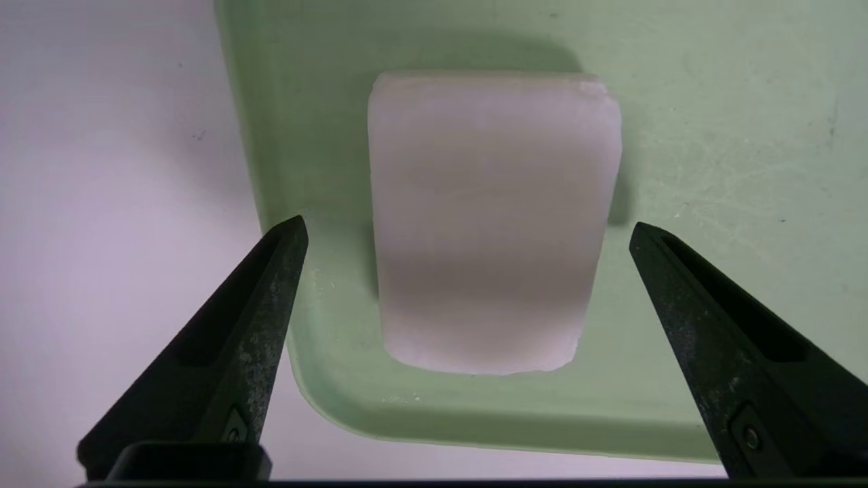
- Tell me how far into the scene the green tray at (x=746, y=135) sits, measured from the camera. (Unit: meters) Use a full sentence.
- Looking through the camera, the green tray at (x=746, y=135) is about 0.120 m away.
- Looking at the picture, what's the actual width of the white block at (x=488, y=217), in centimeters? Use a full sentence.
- The real width of the white block at (x=488, y=217) is roughly 5.9 cm.
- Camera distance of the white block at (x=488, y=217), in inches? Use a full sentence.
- From the viewpoint of this photo, the white block at (x=488, y=217) is 4.3 in away.
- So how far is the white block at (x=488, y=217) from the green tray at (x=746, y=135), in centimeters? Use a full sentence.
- The estimated distance from the green tray at (x=746, y=135) to the white block at (x=488, y=217) is 7.8 cm.
